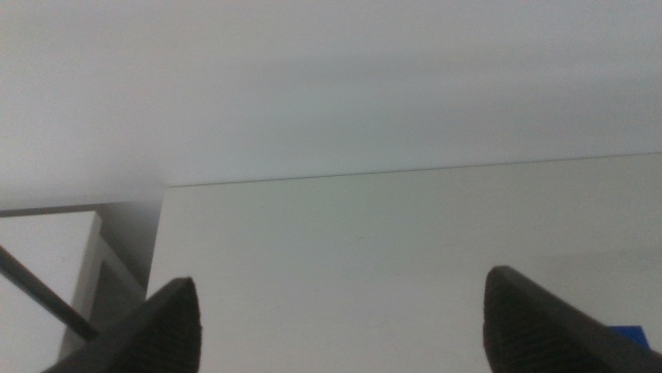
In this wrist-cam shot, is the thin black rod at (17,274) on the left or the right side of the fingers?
left
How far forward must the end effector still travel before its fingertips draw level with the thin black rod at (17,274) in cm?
27.7 centimeters
